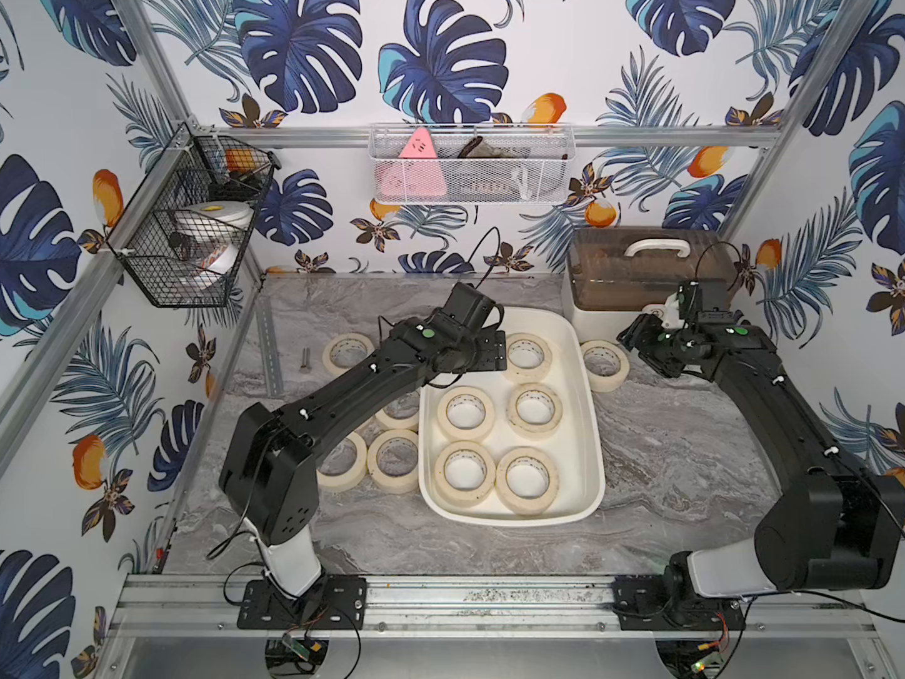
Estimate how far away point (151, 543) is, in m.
0.857
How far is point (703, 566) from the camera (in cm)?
63.3
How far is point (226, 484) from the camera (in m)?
0.491
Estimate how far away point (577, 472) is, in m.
0.894
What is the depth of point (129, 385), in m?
0.796
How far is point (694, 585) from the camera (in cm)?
64.5
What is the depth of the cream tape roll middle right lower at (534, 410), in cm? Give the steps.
Endpoints: (515, 391), (554, 430)
Real size ≈ 11.1 cm
Apparent size = √((554 - 515)² + (430 - 391)²) = 55 px
Focal length ≈ 470 px
Depth = focal length × real size / apparent size = 470 × 11.1 / 55 = 94.9 cm
